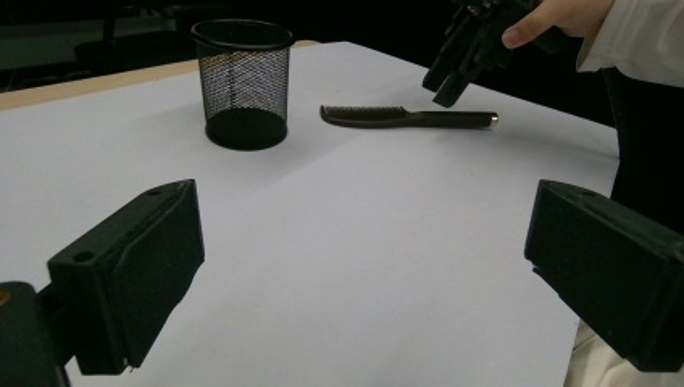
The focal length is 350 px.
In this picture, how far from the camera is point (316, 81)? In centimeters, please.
~50.7 centimeters.

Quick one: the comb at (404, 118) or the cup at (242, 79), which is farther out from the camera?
The comb.

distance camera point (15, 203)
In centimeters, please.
~24.6 centimeters.

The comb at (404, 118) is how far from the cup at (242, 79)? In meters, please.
~0.200 meters.

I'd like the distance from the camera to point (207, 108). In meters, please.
~0.325 meters.

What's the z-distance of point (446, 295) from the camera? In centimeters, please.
~23.0 centimeters.

